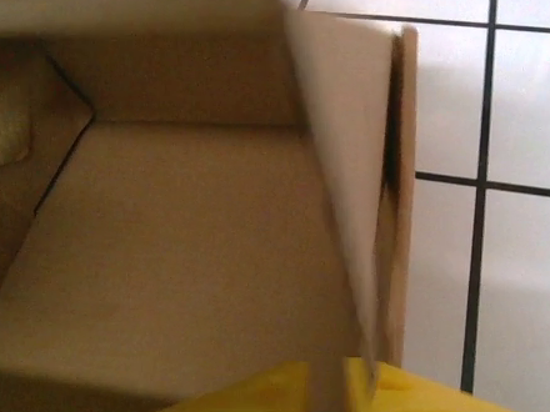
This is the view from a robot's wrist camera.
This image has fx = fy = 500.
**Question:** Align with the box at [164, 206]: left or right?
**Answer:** left

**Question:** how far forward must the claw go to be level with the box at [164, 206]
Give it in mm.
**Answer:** 106

